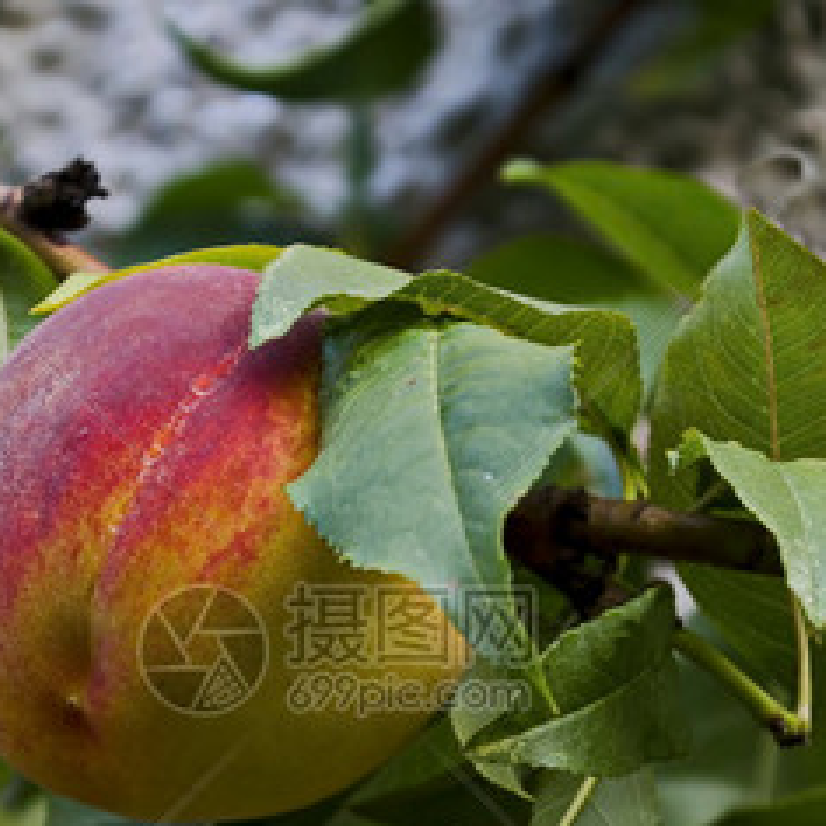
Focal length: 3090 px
> Length of the leaf stem located at x=743, y=687 (longest side)?
A) 8.1 centimetres B) 4.1 centimetres C) 16.0 centimetres D) 2.1 centimetres
D
> How far off is the leaf stem located at x=743, y=687 from whoever took this picture?
A) 38.2 centimetres B) 17.4 centimetres C) 7.9 centimetres D) 83.7 centimetres
A
> What's the camera depth reading for the ripe peach located at x=173, y=568?
A) 164.6 centimetres B) 17.1 centimetres C) 77.4 centimetres D) 36.4 centimetres
D
